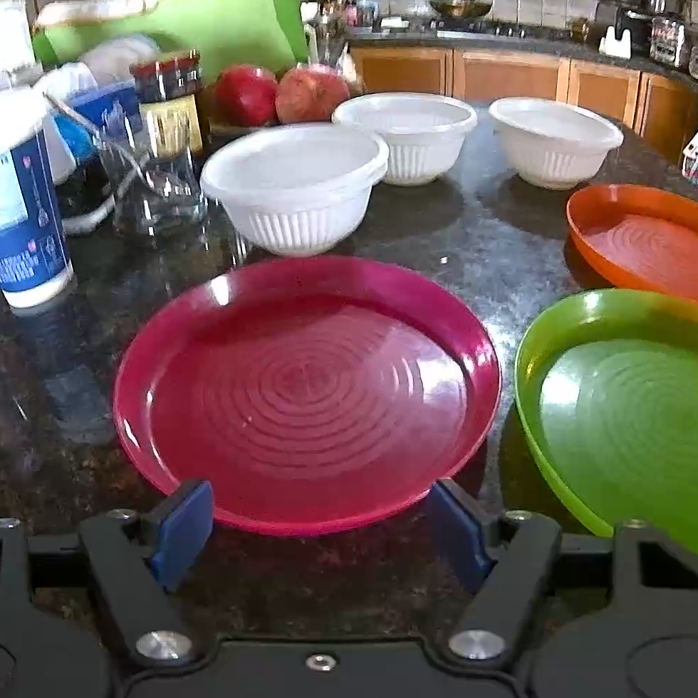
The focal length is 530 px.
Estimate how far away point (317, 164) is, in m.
0.385
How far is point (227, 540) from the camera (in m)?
0.207
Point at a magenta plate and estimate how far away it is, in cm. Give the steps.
Position in the image: (311, 393)
Endpoints: (112, 408), (500, 384)
Apparent span = sqrt((500 - 112)^2 + (408 - 384)^2) = 389 px
Physical span: about 18.4 cm
Depth = focal length * physical span / apparent span = 530 * 18.4 / 389 = 25.1 cm
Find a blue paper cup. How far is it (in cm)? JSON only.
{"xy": [8, 208], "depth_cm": 30.2}
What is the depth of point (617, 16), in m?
2.078
